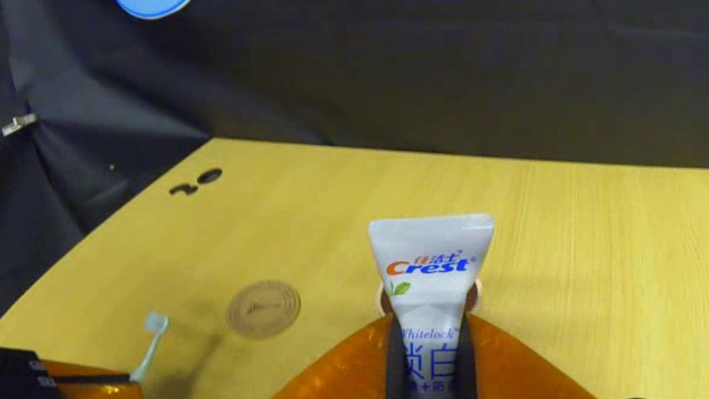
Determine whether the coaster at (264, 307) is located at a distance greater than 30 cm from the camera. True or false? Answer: True
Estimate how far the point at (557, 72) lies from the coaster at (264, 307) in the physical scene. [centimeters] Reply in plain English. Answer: Going straight from the coaster at (264, 307) to the point at (557, 72) covers 45.9 cm.
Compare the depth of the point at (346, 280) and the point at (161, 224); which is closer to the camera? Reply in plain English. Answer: Out of the point at (346, 280) and the point at (161, 224), closest to the camera is the point at (346, 280).
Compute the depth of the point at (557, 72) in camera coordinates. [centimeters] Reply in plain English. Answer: The point at (557, 72) sits 37.9 cm from the camera.
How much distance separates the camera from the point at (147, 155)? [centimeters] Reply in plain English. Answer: The camera's distance to the point at (147, 155) comes out to 87.1 cm.
